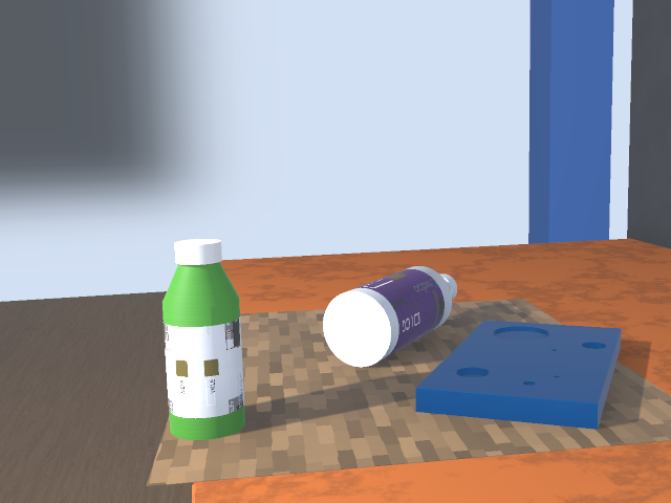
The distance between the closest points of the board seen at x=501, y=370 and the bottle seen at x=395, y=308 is 1.4 in.
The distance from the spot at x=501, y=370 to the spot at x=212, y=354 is 8.5 in.
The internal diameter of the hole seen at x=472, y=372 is 1.0 in.
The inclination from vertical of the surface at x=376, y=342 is 0°.
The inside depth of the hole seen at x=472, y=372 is 0.2 in.
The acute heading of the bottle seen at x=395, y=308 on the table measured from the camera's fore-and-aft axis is 30°.
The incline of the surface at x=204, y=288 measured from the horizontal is 65°.
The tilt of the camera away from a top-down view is 81°.
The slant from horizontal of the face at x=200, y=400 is 90°.
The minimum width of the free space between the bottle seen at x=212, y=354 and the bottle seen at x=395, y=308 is 5.4 in.
